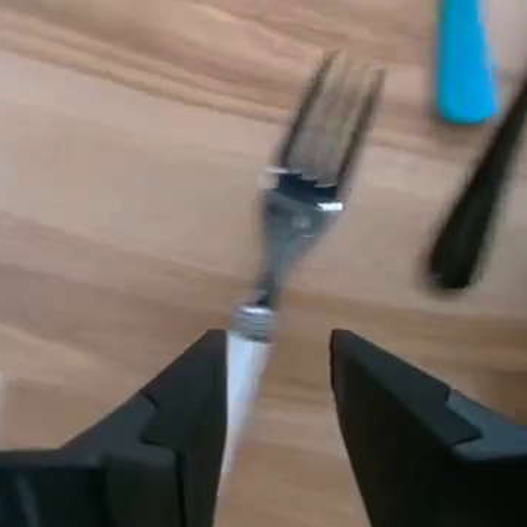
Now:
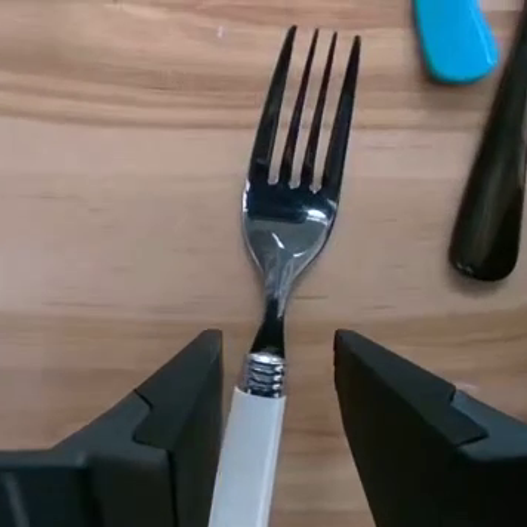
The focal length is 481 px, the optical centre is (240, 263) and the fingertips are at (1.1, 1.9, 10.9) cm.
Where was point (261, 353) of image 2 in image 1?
[258, 306]
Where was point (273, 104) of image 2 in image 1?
[307, 109]
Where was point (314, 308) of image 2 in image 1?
[309, 280]
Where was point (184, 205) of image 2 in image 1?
[217, 174]
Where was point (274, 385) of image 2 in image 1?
[264, 333]
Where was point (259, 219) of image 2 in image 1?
[278, 197]
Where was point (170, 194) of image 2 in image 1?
[209, 163]
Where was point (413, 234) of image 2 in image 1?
[400, 238]
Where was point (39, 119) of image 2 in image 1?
[121, 84]
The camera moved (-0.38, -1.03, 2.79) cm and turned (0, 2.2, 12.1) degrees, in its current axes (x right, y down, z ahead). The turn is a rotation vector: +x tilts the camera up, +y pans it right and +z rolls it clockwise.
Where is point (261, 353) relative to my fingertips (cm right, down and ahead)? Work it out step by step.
In image 1: (258, 306)
Lens distortion: small
Corrected for the turn = (258, 306) rotated by (0, -2.2, -12.1) degrees = (248, 303)
Parallax in y = 303 − 353 = -50 px
Pixels from centre = 303 − 263 = 40 px
Depth = (focal length × move down − pixels from centre × move ahead) / parallax = (481 × (-1.03) − 40 × 2.79) / (-50) = (-495.43 − 111.6) / (-50) = -607.03 / (-50) = 12.1 cm
Right of the camera = (x − centre x) × depth / focal length = (261 − 240) × 12.1 / 481 = 0.5 cm
Down from the camera = (y − centre y) × depth / focal length = (353 − 263) × 12.1 / 481 = 2.3 cm
Offset = (right, down, depth) − fingertips = (0.5, 2.3, 12.1) − (1.1, 1.9, 10.9) = (-0.6, 0.4, 1.2) cm
Would closing now pinch that exact spot? maybe
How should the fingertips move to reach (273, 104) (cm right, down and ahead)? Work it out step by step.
In image 1: (307, 109)
Lens distortion: small
Corrected for the turn = (307, 109) rotated by (0, -2.2, -12.1) degrees = (255, 101)
Parallax in x = 255 − 273 = -18 px
Pixels from centre = 255 − 240 = 15 px
Depth = (focal length × move right − pixels from centre × move ahead) / parallax = (481 × (-0.38) − 15 × 2.79) / (-18) = (-182.78 − 41.85) / (-18) = -224.63 / (-18) = 12.5 cm
Right of the camera = (x − centre x) × depth / focal length = (273 − 240) × 12.5 / 481 = 0.9 cm
Down from the camera = (y − centre y) × depth / focal length = (104 − 263) × 12.5 / 481 = -4.1 cm
Offset = (right, down, depth) − fingertips = (0.9, -4.1, 12.5) − (1.1, 1.9, 10.9) = (-0.2, -6.0, 1.6) cm
Would closing now pinch that exact spot? no
